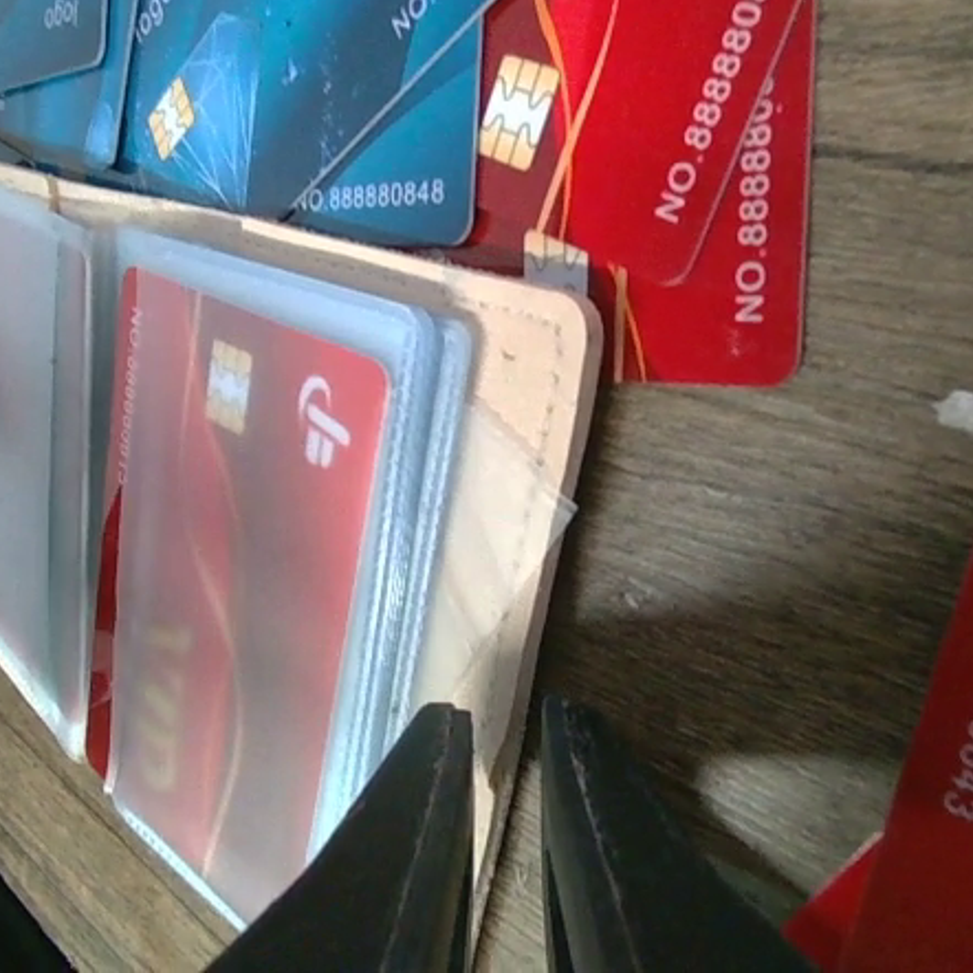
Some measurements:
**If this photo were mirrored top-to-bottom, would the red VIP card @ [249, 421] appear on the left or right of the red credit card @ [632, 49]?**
left

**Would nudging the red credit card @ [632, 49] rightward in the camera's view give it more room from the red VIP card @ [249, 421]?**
yes

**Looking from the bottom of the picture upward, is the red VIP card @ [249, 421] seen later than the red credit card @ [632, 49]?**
no

